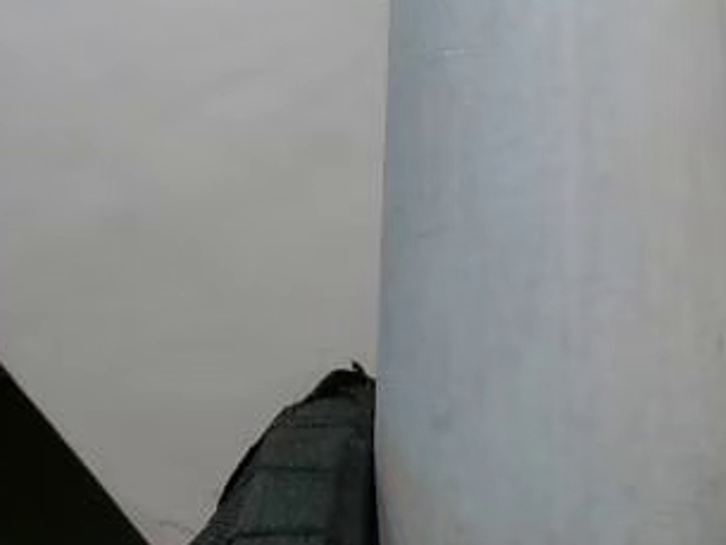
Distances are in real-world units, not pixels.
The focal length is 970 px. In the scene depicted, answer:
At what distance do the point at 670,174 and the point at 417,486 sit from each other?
0.031 m

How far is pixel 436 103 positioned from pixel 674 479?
0.116 ft

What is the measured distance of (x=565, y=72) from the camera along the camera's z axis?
2.93 inches

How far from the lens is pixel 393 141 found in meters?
0.085

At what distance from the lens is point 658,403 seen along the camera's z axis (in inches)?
2.75

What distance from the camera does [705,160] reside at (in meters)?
0.075

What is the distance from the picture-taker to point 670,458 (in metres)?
0.069

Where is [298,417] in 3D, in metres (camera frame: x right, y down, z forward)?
(-0.005, 0.012, 0.081)

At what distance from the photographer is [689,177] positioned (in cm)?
7.4

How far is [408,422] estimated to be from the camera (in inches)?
2.99

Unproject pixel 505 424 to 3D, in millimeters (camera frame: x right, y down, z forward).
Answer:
(11, 11, 71)

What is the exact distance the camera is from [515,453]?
0.230 ft

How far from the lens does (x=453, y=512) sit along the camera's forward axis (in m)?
0.072

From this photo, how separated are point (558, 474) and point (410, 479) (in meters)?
0.012

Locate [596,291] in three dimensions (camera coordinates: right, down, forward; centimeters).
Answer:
(1.8, 0.1, 7.1)
